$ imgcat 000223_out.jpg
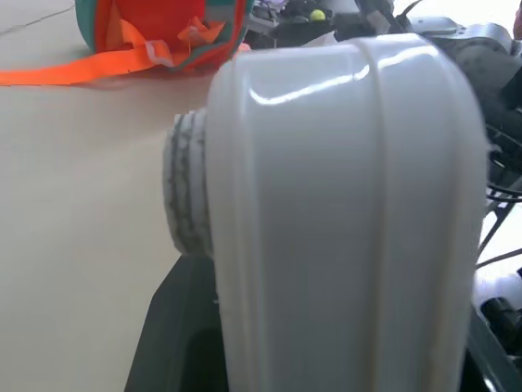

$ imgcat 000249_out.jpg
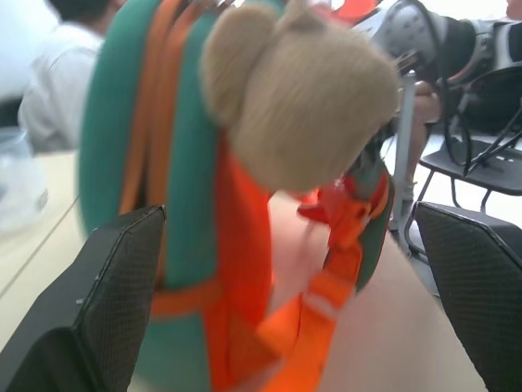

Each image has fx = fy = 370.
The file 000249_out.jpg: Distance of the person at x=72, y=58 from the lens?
Approx. 80.5 cm
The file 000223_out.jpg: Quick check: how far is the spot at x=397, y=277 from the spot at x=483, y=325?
Approx. 2.3 cm
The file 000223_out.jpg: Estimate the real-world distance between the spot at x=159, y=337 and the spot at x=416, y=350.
Approx. 4.3 cm
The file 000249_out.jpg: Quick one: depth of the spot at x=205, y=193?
Approx. 15.7 cm
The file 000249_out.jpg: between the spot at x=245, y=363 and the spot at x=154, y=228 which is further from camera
The spot at x=245, y=363
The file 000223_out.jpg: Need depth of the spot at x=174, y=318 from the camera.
Approx. 6.1 cm
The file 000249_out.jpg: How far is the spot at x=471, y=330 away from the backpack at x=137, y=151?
Approx. 13.6 cm
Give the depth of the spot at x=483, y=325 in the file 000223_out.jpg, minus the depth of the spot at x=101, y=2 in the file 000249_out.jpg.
-79.7 cm
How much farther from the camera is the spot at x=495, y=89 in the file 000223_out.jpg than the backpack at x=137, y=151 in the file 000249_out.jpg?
15.5 cm
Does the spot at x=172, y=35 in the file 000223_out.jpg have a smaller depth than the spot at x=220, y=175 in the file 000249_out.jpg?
Nope
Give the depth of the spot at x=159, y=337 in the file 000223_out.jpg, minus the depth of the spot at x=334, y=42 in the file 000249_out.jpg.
-7.6 cm
